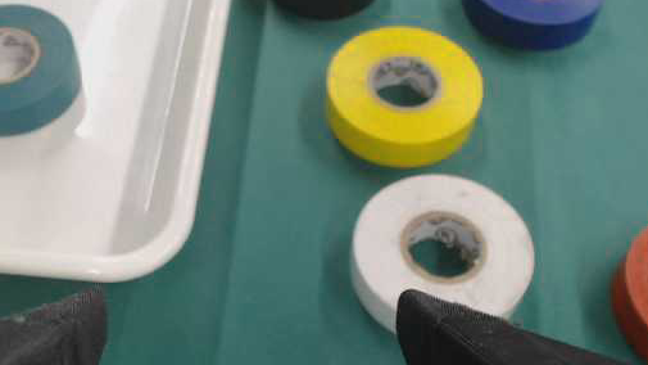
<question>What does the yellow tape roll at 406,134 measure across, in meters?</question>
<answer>0.074 m</answer>
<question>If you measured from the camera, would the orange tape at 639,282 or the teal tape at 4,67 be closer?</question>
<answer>The orange tape is the nearer one.</answer>
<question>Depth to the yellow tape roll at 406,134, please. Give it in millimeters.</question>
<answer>About 383 mm.</answer>
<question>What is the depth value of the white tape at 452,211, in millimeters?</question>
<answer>The depth is 360 mm.</answer>
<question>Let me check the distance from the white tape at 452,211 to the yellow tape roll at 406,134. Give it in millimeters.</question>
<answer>Just about 47 mm.</answer>
